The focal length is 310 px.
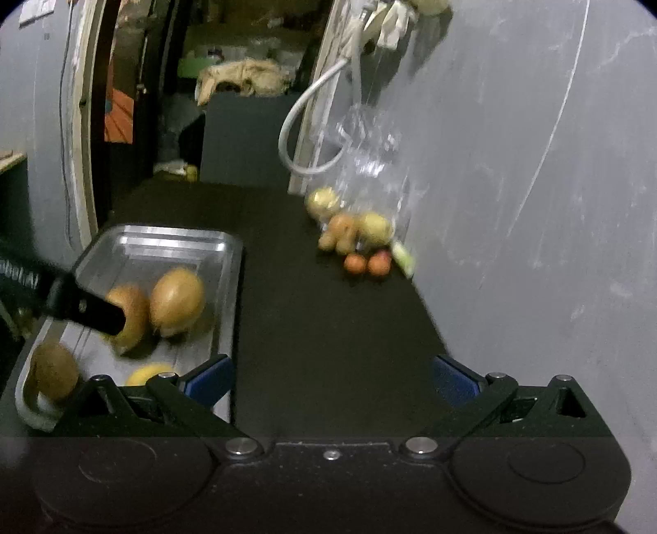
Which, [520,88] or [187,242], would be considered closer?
[520,88]

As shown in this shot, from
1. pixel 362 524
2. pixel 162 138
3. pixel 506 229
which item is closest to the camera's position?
pixel 362 524

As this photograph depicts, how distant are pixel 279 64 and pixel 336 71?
1.433m

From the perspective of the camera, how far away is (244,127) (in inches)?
41.65

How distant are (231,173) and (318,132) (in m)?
0.548

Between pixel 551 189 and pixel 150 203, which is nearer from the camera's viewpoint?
pixel 551 189

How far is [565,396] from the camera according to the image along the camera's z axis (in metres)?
0.073

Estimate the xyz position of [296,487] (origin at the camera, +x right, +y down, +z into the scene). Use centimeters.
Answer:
(-0.6, 3.5, 4.4)

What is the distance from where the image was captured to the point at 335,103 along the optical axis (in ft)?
2.350

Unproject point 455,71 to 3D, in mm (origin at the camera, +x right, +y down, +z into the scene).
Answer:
(183, -314, 348)

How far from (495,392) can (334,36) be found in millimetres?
857

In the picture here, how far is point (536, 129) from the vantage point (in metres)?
0.226

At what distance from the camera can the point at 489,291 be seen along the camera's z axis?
296 mm

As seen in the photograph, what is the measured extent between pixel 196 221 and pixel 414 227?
341 mm

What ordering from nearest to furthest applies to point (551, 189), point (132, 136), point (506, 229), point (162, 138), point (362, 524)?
point (362, 524) → point (551, 189) → point (506, 229) → point (132, 136) → point (162, 138)

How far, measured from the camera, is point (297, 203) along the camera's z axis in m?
0.566

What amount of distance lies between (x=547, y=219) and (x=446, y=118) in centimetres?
24.2

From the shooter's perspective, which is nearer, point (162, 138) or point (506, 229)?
point (506, 229)

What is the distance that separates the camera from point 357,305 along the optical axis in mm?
379

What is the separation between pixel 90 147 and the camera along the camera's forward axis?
684mm

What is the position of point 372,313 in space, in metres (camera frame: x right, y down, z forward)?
(0.049, 0.037, 0.373)

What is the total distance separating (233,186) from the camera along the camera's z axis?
561 millimetres

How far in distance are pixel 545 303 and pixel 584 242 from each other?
0.212ft
